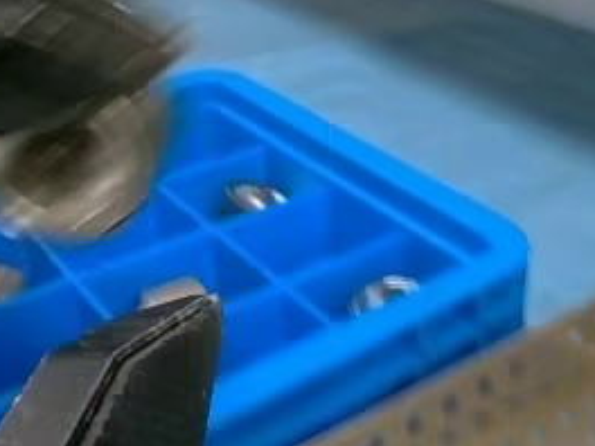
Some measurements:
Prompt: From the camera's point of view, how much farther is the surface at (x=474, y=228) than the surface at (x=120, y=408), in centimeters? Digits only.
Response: 23.4

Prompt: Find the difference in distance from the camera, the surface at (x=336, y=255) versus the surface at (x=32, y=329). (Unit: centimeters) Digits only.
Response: 5.4

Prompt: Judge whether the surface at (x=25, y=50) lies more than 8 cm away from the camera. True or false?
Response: true

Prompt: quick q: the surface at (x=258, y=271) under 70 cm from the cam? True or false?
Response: true

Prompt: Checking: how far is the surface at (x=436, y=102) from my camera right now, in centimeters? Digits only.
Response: 54.5

